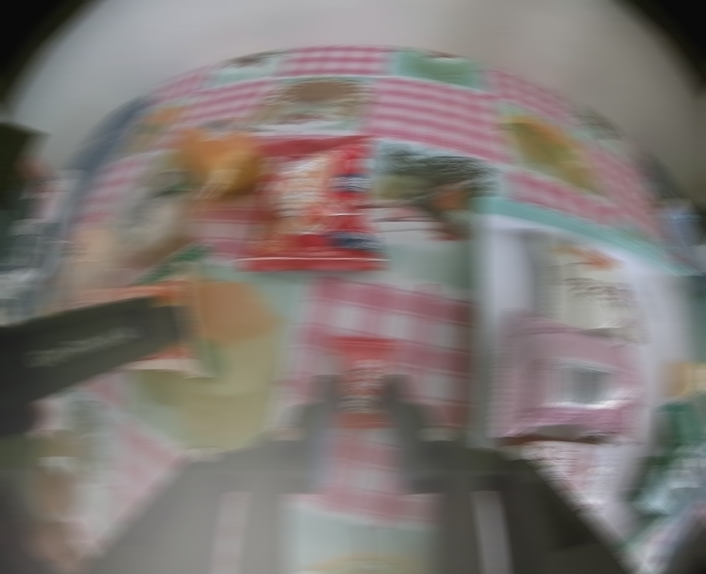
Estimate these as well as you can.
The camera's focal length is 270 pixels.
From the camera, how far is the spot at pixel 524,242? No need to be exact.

Close to 14 cm.

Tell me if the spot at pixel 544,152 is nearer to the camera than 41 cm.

Yes

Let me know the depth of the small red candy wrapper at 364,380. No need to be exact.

11 cm or so.

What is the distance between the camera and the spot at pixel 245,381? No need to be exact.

Roughly 13 cm.

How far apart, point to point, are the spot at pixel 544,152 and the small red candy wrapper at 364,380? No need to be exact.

They're about 26 cm apart.

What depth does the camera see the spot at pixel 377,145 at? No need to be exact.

Close to 18 cm.

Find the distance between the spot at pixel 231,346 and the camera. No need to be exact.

Around 14 cm.

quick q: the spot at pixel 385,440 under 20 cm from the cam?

Yes

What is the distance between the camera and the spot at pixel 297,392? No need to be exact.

Around 13 cm.

